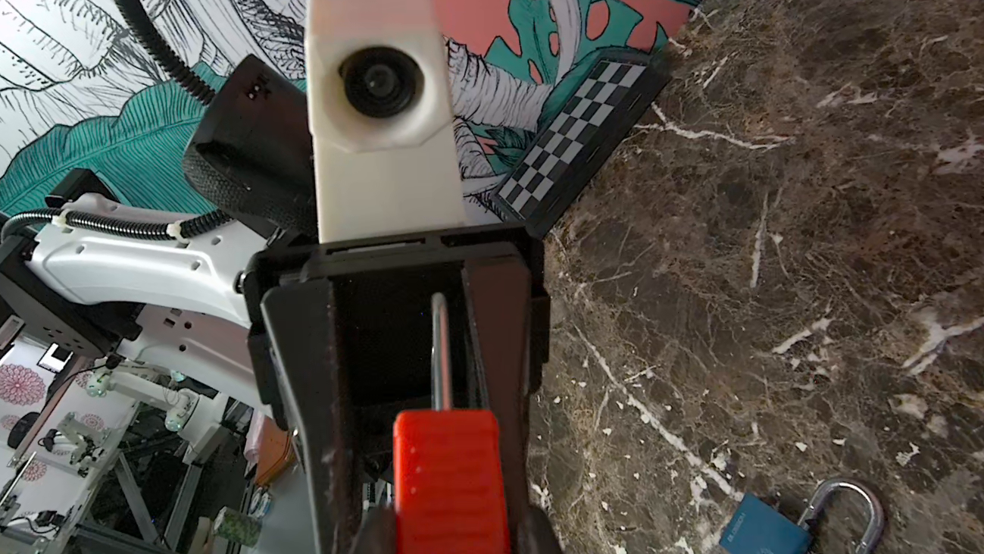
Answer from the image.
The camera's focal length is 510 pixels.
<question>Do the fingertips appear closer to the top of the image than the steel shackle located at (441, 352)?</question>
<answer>No.</answer>
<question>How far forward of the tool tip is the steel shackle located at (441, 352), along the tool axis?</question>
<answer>That'd be 5.0 centimetres.</answer>
